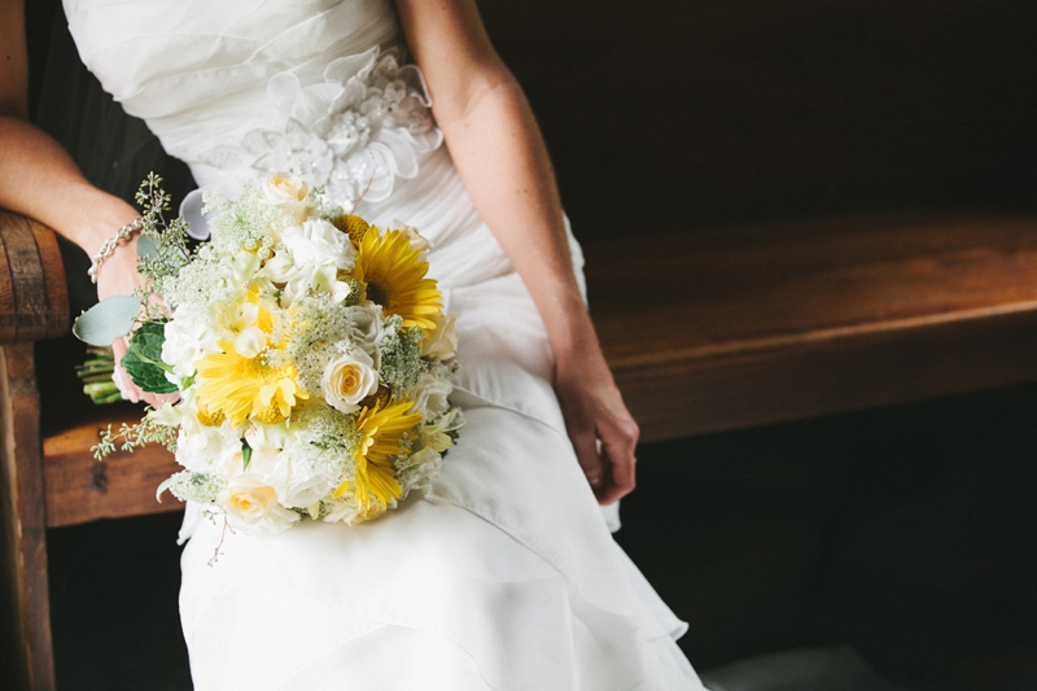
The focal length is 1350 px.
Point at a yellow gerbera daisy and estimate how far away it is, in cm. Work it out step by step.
Pixel: (379, 455)
Edge pixels: (364, 516), (394, 403)
Span in the image = sqrt((394 - 364)^2 + (516 - 403)^2) = 117 px
Actual span: about 8.9 cm
Distance = focal length * actual span / span in the image = 1350 * 8.9 / 117 = 102.7 cm
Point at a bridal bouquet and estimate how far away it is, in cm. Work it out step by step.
Pixel: (285, 357)
Edge pixels: (138, 199), (425, 481)
Span in the image = sqrt((425 - 138)^2 + (481 - 199)^2) = 402 px
Actual span: about 30.7 cm
Distance = focal length * actual span / span in the image = 1350 * 30.7 / 402 = 103.1 cm
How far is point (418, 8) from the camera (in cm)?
136.9
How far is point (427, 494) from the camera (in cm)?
107.6
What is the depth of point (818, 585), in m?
1.893
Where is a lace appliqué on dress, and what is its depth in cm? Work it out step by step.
Pixel: (344, 128)
Edge pixels: (204, 157), (429, 108)
Span in the image = sqrt((429 - 204)^2 + (157 - 108)^2) = 230 px
Actual span: about 23.6 cm
Distance = focal length * actual span / span in the image = 1350 * 23.6 / 230 = 138.5 cm
